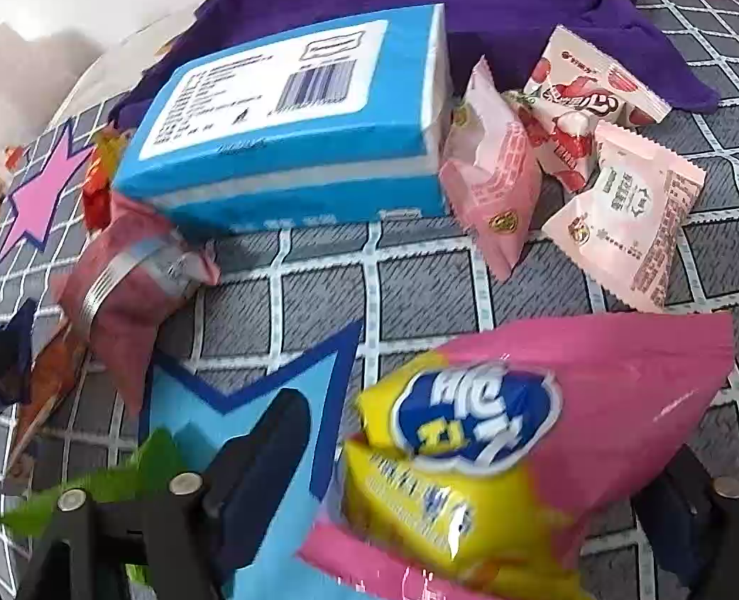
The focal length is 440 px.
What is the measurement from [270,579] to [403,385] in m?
0.101

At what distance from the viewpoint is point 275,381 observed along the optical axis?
16.7 cm

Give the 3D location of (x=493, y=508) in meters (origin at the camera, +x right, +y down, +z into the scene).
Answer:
(0.021, 0.038, 0.070)

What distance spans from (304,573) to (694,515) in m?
0.121

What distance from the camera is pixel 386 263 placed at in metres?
0.173

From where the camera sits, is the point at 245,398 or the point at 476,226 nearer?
the point at 476,226

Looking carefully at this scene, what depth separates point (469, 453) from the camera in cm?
7.5

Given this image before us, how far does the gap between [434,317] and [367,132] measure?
0.070 m

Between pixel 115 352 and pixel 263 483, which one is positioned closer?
pixel 263 483

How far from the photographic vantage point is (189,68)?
0.199m

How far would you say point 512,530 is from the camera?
0.227ft

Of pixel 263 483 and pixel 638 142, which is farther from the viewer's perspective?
pixel 638 142

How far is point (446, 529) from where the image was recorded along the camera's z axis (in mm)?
73

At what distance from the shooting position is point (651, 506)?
7.1 centimetres

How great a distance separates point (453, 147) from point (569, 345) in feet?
0.312

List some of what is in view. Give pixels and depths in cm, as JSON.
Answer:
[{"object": "pink-and-yellow crinkly snack bag", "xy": [506, 457], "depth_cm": 7.1}]

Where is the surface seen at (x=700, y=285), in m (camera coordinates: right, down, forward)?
(0.123, -0.004, 0.130)

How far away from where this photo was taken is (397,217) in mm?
180
